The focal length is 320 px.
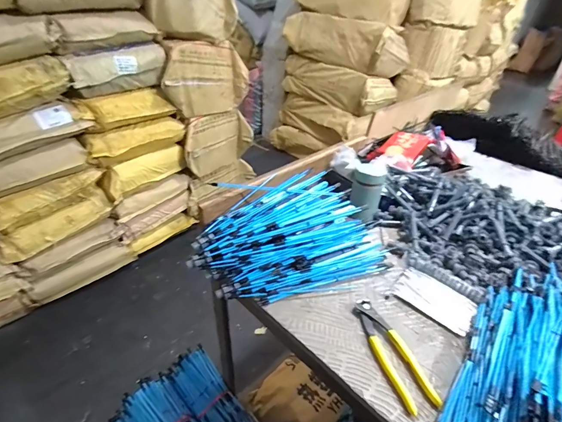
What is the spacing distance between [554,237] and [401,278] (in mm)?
306

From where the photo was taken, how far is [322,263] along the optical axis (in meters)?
0.555

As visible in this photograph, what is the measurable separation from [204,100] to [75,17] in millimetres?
549

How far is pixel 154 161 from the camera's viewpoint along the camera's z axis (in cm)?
144.9

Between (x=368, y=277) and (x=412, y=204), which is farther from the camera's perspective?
(x=412, y=204)

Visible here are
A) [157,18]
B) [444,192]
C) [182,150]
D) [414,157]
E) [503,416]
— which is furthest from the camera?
[182,150]

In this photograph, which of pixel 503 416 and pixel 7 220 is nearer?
pixel 503 416

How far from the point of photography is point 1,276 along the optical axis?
1.154 m

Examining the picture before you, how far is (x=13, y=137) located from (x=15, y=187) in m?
0.176

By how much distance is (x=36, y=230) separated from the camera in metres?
1.193

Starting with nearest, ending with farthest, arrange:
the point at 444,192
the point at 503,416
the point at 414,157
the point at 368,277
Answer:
the point at 503,416, the point at 368,277, the point at 444,192, the point at 414,157

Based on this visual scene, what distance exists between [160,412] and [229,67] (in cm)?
141.5

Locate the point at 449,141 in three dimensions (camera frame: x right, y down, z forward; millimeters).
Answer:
(510, -211, 961)

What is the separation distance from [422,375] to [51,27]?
1.372 m

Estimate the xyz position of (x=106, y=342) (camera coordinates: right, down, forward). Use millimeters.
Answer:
(-651, 491, 1190)

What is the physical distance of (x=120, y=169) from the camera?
1.353m

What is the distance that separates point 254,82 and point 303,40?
24.01 inches

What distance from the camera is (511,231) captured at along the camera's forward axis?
1.990 feet

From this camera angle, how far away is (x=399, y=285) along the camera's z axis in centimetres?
56.3

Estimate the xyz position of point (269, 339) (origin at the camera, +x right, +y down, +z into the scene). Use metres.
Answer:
(-0.044, 0.515, 1.275)

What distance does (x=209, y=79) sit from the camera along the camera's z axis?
1.469 m

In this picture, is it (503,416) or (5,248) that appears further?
(5,248)

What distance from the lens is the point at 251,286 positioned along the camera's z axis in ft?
1.670
